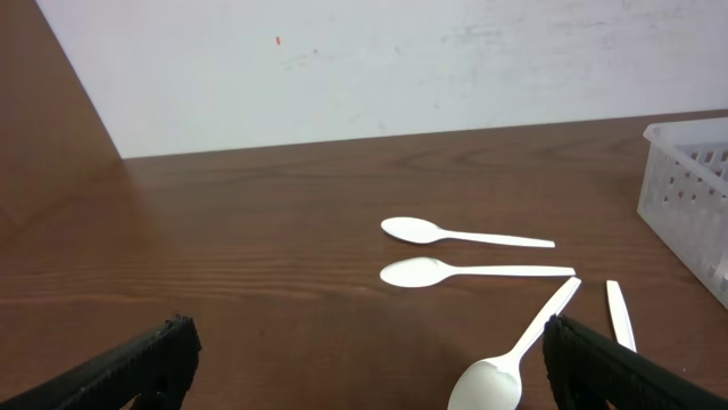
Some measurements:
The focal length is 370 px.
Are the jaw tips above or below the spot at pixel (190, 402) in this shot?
above
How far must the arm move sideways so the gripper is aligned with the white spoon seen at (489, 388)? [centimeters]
right by 8.1 cm
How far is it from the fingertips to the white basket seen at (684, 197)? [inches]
13.0 in
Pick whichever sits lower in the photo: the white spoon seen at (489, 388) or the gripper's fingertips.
the white spoon seen at (489, 388)
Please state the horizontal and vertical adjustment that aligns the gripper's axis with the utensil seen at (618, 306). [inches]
right by 7.7 in, down by 4.8 in
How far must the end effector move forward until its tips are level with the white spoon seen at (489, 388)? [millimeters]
93 mm
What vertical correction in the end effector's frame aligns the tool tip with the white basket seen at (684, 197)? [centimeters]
down by 5.2 cm
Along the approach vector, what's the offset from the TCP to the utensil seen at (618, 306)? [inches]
5.9 in
